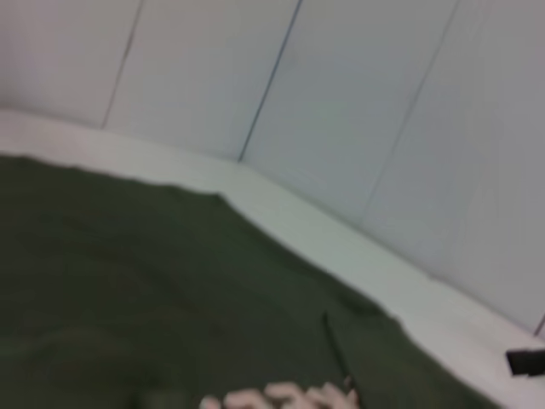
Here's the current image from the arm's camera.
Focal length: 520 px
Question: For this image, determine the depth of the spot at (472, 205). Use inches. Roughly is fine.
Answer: Estimated at 38 inches.

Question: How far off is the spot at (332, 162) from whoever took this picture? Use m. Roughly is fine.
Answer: 1.16 meters or so.

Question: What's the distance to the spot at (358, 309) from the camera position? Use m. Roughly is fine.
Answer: Maybe 0.61 meters.

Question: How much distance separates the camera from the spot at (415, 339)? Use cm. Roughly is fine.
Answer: 61 centimeters or so.

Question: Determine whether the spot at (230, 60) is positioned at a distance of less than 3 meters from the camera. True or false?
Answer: True.

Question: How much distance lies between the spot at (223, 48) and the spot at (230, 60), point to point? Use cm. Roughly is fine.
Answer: 3 centimeters

